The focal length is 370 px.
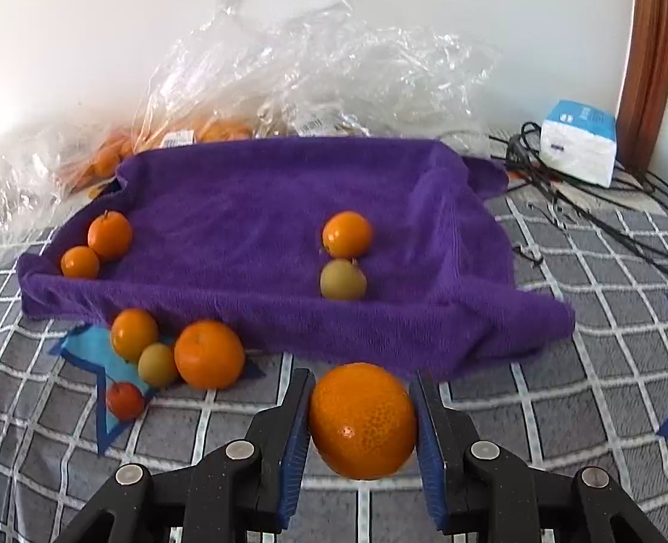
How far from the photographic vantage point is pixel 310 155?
342 millimetres

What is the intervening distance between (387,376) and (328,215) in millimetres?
205

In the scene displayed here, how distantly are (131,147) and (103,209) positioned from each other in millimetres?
178

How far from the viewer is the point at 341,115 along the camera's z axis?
0.36 metres

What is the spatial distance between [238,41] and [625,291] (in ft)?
1.53

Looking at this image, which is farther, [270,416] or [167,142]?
[167,142]

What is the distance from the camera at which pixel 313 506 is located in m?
0.14

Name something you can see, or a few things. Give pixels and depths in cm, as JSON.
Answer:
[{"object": "purple towel", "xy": [247, 236], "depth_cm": 28.4}]

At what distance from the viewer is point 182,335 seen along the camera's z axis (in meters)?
0.19

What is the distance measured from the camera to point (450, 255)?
0.21 meters

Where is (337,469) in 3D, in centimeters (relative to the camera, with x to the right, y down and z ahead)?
(0.0, 5.5, 9.4)

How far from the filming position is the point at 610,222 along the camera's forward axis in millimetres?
277

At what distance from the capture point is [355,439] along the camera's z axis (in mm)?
90

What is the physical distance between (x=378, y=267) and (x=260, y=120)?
27.2cm

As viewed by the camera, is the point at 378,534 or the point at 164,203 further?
the point at 164,203

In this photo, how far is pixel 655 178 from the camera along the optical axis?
37.1 centimetres

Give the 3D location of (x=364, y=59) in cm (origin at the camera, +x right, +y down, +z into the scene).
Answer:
(3.0, -23.6, 36.6)

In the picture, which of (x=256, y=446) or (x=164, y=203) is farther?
(x=164, y=203)
